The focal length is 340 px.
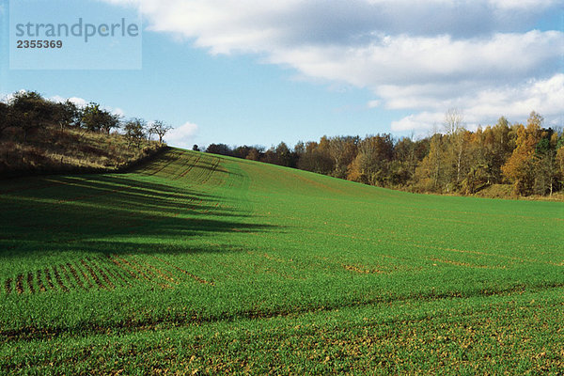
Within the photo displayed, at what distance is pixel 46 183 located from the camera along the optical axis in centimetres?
3108

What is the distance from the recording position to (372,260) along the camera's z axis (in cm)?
1362

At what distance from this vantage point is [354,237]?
19188 millimetres

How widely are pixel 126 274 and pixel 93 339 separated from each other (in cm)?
427

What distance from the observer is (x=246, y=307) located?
8.20 m

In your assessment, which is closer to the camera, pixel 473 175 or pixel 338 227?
pixel 338 227

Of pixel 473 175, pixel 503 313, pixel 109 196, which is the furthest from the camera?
pixel 473 175

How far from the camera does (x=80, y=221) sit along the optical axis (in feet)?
63.1

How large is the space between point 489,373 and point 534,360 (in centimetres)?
111

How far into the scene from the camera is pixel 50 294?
8523 millimetres

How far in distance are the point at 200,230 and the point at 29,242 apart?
7743 millimetres

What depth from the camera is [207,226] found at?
2072cm

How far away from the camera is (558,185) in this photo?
6606cm

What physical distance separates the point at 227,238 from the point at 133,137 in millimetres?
57302

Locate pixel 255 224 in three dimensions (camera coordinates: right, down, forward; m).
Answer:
(-1.76, 2.38, 22.58)

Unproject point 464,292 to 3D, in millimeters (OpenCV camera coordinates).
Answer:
(5269, 3020, 9891)

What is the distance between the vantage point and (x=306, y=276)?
36.3 feet

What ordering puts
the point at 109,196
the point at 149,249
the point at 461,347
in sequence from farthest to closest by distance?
the point at 109,196, the point at 149,249, the point at 461,347

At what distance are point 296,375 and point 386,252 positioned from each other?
1068 cm

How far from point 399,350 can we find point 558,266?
11.3 m

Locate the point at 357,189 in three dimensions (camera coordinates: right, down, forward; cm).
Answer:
(1447, 27, 6562)

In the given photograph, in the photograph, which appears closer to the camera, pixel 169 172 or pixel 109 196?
pixel 109 196

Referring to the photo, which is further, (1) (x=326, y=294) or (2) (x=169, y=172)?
(2) (x=169, y=172)
